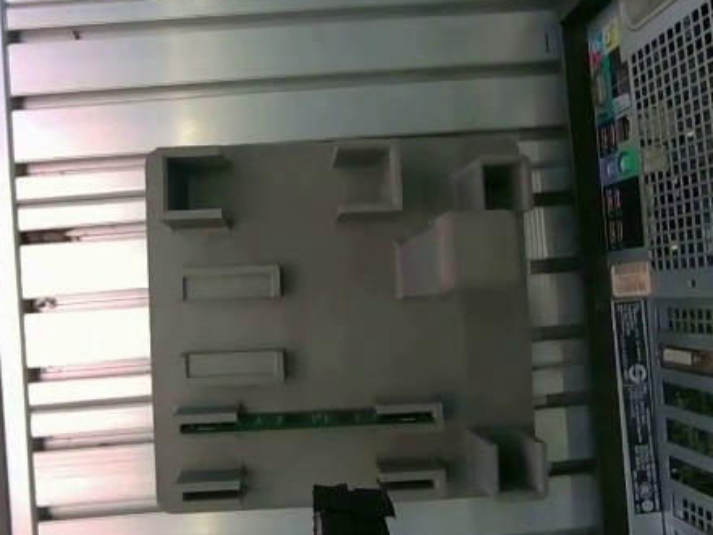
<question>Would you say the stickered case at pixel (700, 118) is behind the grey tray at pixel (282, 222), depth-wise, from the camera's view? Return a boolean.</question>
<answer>False</answer>
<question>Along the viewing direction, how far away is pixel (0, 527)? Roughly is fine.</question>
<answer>Pixel (0, 527) sits about 35cm away.</answer>
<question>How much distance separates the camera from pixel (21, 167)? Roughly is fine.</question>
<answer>Around 36cm.</answer>
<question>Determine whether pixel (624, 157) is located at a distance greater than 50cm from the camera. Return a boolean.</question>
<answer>False</answer>
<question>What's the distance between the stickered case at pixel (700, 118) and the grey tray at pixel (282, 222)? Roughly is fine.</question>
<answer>About 21cm, straight-line.</answer>
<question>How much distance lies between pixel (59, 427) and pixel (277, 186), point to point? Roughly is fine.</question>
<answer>Around 19cm, point to point.</answer>
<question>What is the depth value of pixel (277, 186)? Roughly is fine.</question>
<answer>Depth: 36cm.</answer>
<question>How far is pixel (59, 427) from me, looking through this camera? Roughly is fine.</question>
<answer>Approximately 35cm.</answer>
